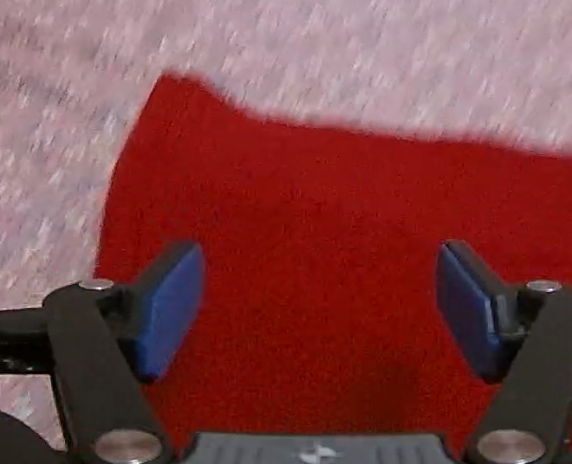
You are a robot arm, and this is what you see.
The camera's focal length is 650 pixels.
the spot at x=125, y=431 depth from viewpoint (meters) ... 0.069
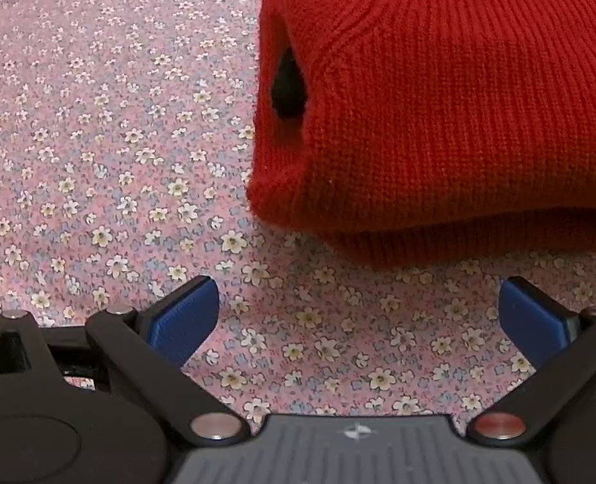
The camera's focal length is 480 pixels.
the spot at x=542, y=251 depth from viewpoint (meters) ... 0.219
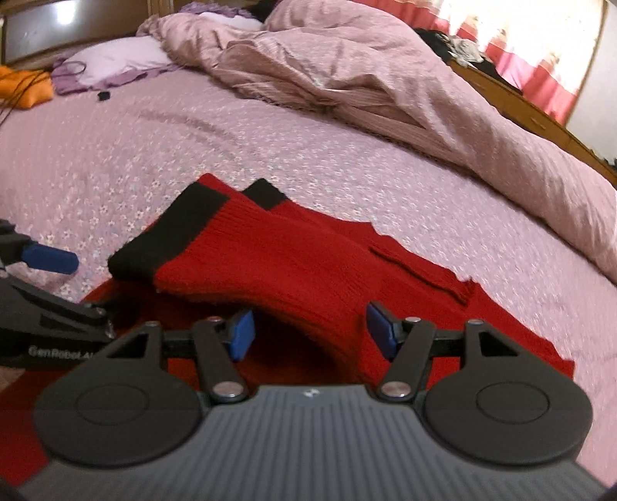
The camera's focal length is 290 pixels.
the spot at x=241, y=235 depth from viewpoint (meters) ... 0.195
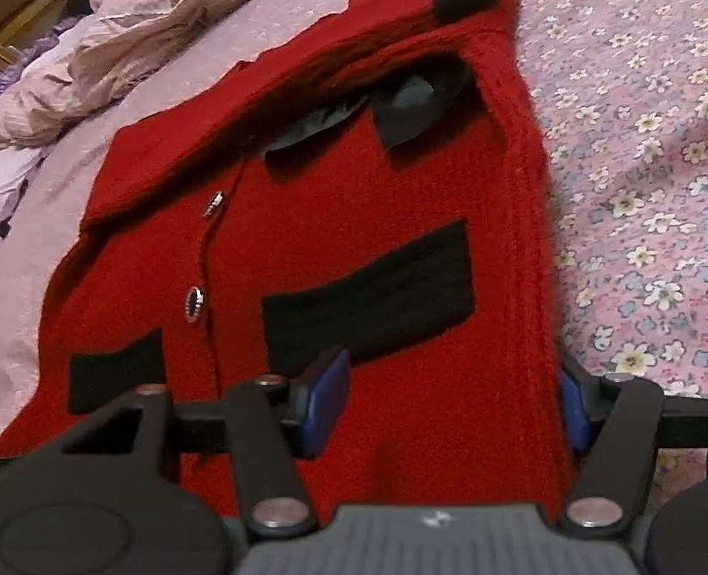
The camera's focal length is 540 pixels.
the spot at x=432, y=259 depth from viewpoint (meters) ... 0.217
